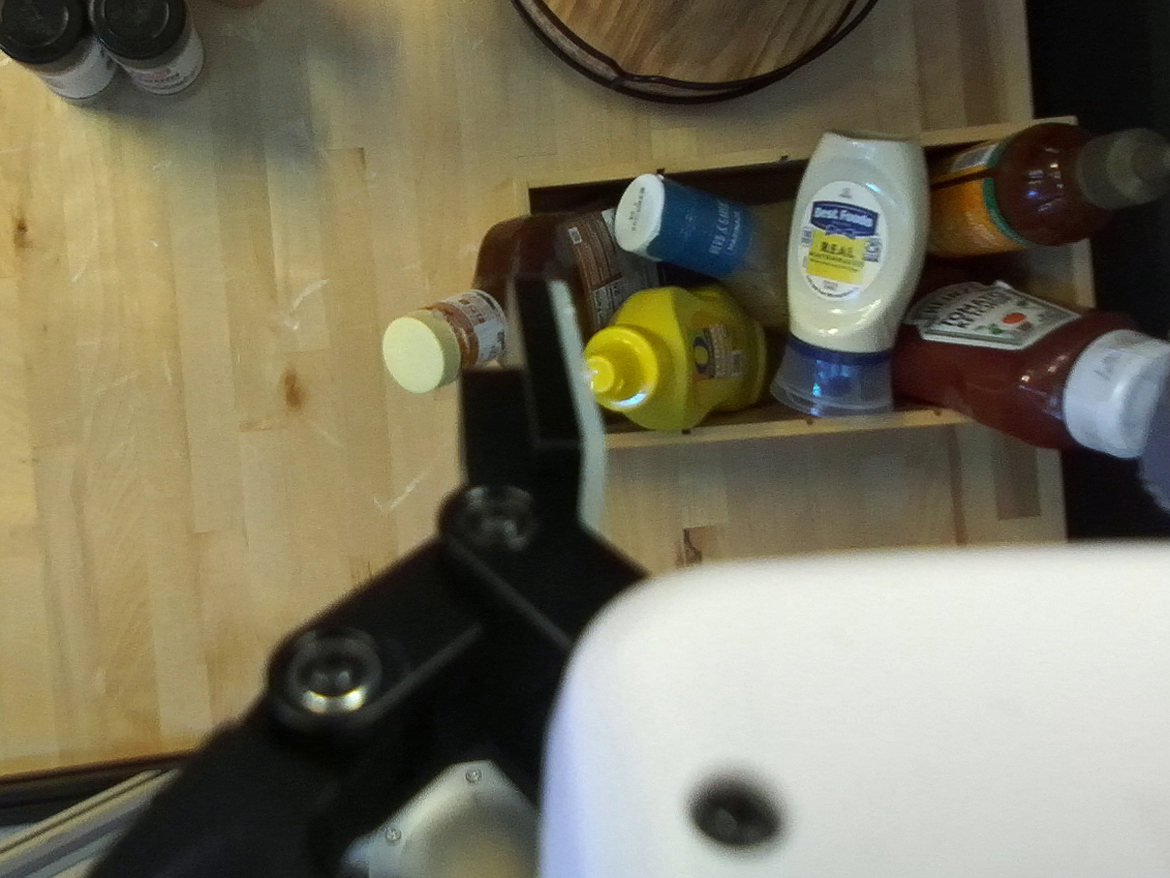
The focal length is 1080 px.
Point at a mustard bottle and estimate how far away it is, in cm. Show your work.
Location: (675, 360)
Edge pixels: (659, 288), (692, 426)
Span in pixels = sqrt((692 - 659)^2 + (426 - 288)^2) = 142 px
True span: about 7.1 cm
Depth = focal length * true span / span in pixels = 1080 * 7.1 / 142 = 54.0 cm
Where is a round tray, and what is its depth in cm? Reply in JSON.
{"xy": [682, 14], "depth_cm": 61.5}
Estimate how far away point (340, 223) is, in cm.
62.2
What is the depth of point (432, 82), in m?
0.63
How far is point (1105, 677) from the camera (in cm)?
7.7
